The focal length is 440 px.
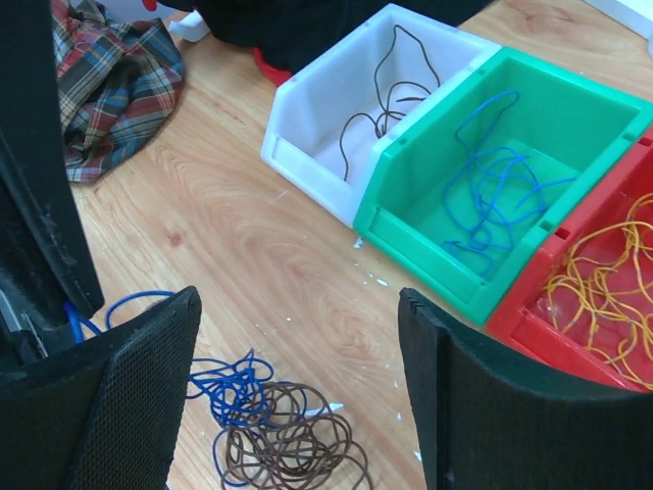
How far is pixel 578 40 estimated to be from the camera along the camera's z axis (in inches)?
17.51

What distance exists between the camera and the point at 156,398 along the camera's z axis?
0.105m

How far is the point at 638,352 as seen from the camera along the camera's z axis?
11.19 inches

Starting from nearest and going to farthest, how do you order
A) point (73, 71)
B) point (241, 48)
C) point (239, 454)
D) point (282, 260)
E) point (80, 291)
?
point (80, 291)
point (239, 454)
point (282, 260)
point (73, 71)
point (241, 48)

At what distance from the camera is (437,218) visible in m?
0.365

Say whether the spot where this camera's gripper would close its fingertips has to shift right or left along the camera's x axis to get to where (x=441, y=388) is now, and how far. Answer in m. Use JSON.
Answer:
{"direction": "right", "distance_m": 0.034}

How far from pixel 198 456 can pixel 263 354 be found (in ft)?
0.271

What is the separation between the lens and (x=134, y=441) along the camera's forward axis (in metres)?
0.092

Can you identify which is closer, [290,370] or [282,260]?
[290,370]

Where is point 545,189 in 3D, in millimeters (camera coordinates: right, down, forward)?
(179, -45, 360)

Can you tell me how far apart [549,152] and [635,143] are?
0.096 meters

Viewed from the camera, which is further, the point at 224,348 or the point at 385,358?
the point at 224,348

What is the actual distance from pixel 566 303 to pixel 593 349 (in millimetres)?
34

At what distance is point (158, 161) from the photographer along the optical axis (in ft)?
1.541

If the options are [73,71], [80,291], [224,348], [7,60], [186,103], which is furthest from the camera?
[186,103]

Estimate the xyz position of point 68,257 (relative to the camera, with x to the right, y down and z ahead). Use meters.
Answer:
(-0.055, 0.003, 0.091)

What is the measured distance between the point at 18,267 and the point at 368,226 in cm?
26.4

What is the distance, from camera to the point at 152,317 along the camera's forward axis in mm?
110

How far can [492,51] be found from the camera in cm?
34.4

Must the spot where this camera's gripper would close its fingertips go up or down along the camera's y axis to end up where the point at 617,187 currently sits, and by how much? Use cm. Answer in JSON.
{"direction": "up", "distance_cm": 5.3}

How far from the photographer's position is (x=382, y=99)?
17.02 inches

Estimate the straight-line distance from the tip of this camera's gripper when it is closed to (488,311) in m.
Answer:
0.173

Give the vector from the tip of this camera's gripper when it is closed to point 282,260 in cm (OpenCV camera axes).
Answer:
(-2.9, -0.5, 22.7)

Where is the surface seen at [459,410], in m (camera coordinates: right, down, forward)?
(0.026, 0.032, 0.085)

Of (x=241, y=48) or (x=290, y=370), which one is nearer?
(x=290, y=370)

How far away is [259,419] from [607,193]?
0.268 metres

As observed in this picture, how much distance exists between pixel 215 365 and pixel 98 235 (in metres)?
0.199
